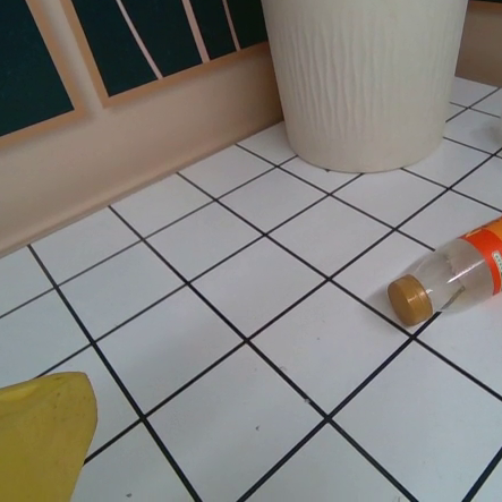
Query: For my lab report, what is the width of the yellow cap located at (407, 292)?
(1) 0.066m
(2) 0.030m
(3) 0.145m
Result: (2) 0.030m
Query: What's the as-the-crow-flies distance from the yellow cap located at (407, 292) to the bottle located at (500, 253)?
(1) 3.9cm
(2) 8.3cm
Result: (2) 8.3cm
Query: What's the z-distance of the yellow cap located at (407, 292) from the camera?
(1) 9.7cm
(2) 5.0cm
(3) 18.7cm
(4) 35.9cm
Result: (4) 35.9cm
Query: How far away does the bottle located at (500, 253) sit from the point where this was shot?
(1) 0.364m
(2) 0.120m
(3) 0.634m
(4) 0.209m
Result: (1) 0.364m
